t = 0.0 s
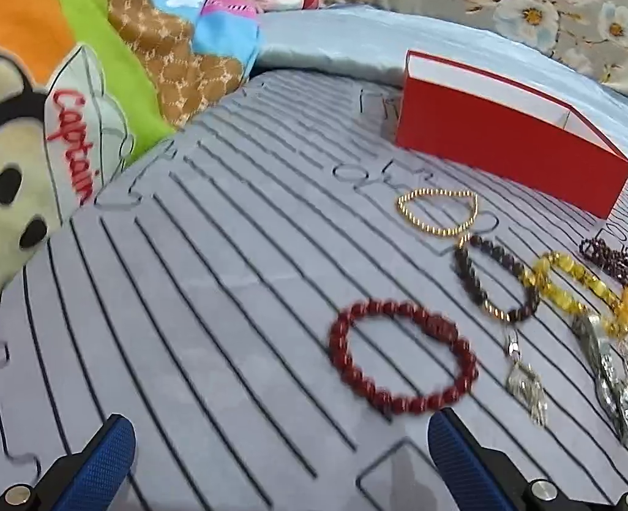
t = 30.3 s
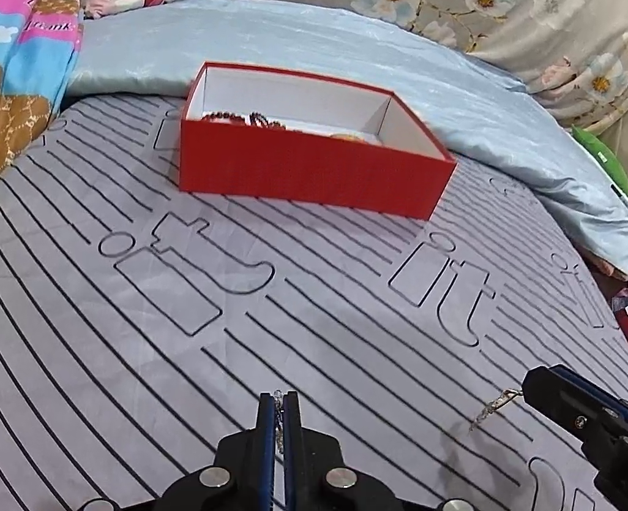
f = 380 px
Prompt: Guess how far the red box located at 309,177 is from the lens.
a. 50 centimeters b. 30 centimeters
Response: b

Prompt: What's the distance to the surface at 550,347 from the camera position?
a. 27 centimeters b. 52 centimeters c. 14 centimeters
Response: a

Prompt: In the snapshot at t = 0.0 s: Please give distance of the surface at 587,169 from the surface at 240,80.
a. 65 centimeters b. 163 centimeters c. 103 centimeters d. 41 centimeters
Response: d

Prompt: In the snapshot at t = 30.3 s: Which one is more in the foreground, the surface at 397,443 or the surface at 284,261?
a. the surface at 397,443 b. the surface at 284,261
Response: a

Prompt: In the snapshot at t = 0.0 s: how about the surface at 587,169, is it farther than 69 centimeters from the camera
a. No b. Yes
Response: a

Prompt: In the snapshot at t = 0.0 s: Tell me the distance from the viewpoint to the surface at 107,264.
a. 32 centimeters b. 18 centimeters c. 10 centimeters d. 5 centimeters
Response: b

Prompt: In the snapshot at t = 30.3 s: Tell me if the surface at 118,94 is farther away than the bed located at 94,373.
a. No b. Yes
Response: b

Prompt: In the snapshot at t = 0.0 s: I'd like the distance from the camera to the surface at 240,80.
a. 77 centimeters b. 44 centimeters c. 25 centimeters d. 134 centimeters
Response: b

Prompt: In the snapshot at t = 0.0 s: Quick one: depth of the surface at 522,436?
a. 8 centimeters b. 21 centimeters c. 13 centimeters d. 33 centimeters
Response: c

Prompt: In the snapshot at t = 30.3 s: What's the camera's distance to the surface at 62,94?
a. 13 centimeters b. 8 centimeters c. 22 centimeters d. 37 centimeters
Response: d

